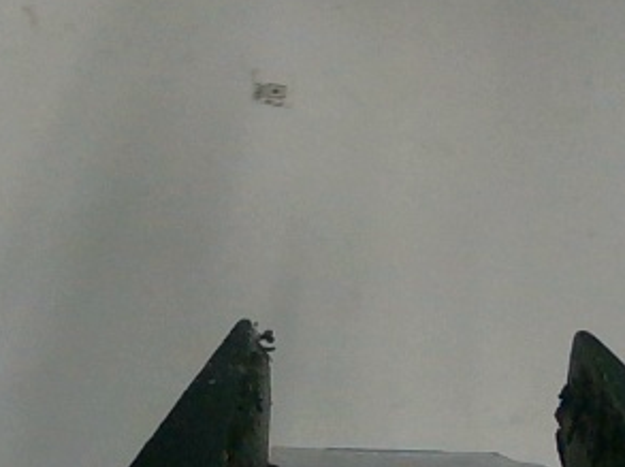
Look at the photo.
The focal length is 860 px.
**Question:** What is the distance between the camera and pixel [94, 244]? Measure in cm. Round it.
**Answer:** 30 centimeters.

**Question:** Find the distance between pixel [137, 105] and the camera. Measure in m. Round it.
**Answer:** 0.34 meters.

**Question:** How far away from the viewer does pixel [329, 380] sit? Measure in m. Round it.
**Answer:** 0.28 meters.

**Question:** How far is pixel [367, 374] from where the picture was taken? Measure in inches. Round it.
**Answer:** 11 inches.

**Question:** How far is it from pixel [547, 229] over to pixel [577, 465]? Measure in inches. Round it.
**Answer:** 10 inches.

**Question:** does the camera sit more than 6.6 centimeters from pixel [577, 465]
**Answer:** Yes.

